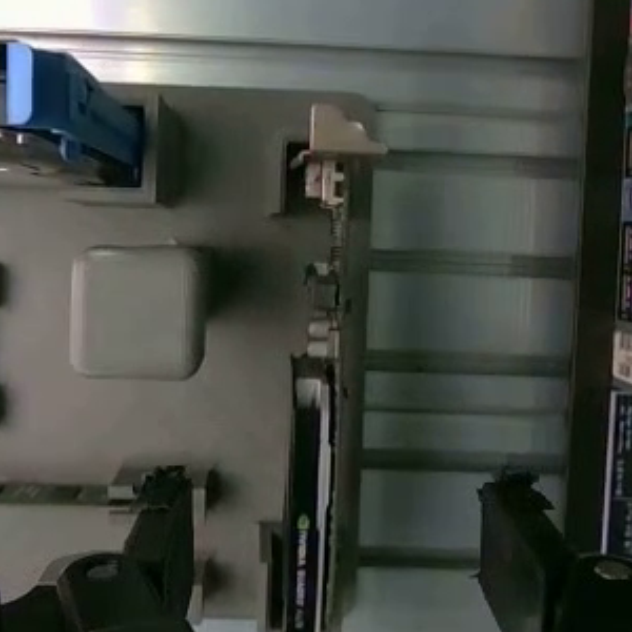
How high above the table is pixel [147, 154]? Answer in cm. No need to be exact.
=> 4 cm.
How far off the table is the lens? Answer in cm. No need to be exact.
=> 33 cm.
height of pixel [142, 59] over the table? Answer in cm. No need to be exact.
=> 0 cm.
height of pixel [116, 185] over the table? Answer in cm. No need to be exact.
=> 4 cm.
